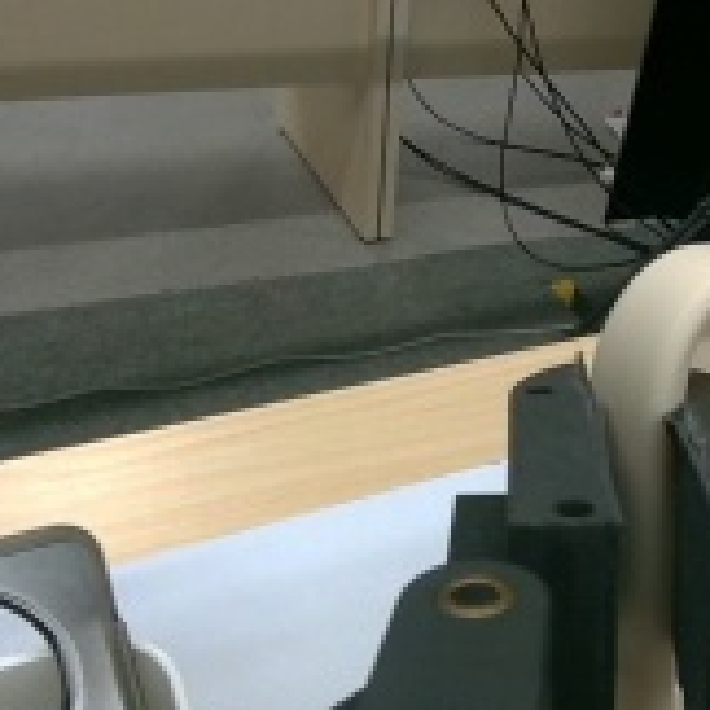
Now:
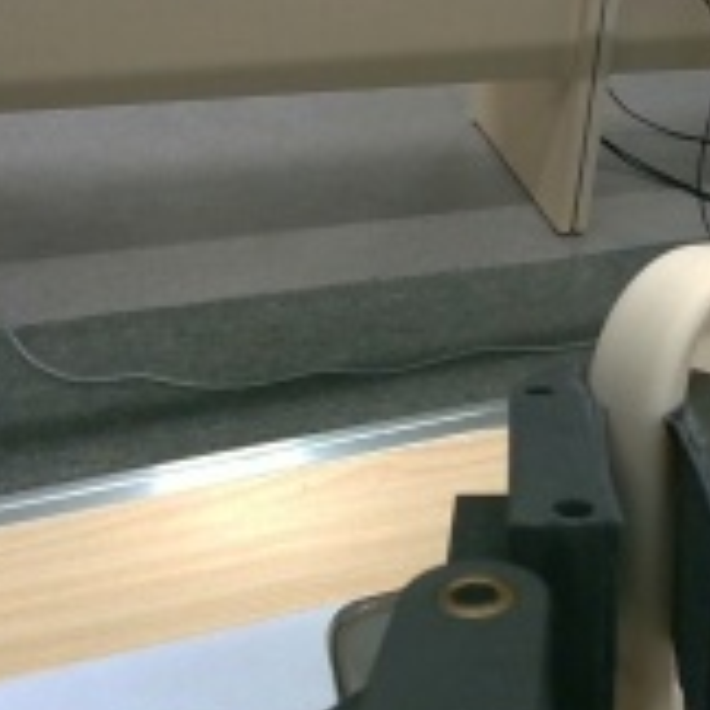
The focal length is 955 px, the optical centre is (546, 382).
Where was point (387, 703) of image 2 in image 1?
on the gripper
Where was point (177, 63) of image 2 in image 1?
out of view
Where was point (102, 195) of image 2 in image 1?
out of view
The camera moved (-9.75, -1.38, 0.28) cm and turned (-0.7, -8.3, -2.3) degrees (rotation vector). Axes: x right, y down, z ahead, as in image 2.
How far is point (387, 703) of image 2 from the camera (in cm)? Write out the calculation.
Match in image 1: it moves with the camera, so can't triangulate
Estimated depth ≈ 6.0 cm
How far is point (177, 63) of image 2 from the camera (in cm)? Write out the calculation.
Match in image 1: out of view, so can't triangulate
Estimated depth ≈ 146.6 cm
